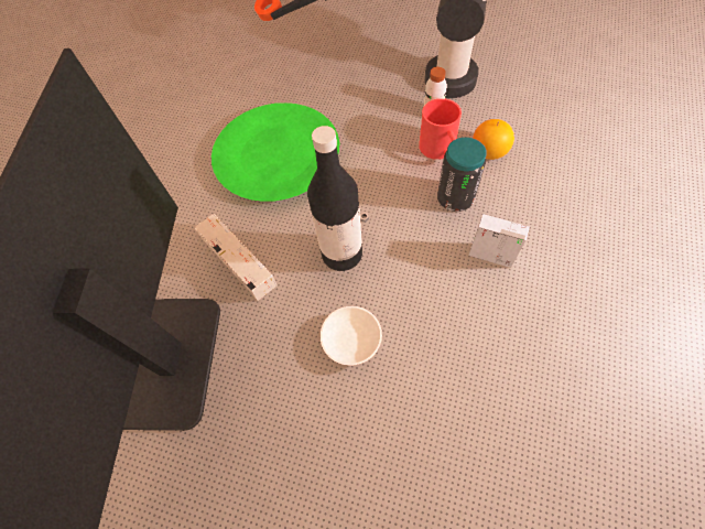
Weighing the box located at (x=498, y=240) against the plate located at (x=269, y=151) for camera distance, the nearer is the box.
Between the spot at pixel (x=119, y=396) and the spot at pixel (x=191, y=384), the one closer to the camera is the spot at pixel (x=119, y=396).
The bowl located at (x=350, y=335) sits 750 millimeters from the camera.
